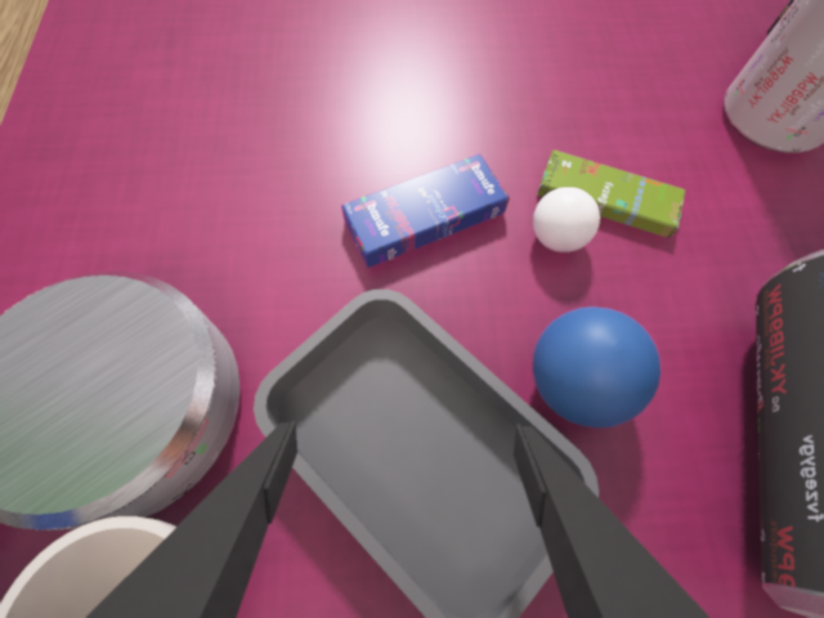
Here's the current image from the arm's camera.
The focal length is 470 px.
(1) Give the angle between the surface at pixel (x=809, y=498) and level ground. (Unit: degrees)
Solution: 80°
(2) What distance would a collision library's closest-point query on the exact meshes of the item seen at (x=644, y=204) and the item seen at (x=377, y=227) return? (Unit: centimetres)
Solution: 1.9cm
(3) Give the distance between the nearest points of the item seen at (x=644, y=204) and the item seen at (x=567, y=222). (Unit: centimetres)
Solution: 0.6cm
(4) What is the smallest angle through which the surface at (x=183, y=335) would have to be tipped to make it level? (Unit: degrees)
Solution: 0°
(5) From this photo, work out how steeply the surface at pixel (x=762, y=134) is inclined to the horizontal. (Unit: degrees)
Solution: 90°
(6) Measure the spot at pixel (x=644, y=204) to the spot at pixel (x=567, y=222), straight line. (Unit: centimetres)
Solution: 5.0cm
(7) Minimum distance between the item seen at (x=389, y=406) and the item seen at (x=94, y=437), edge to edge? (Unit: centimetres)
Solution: 1.1cm
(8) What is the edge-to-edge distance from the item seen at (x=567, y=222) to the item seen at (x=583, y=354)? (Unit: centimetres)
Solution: 3.3cm
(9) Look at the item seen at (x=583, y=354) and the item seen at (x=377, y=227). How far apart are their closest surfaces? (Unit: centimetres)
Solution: 6.1cm
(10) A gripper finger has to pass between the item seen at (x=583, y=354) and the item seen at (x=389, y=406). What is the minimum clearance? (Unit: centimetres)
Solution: 0.6cm
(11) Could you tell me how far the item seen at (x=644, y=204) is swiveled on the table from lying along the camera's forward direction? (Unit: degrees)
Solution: 71°
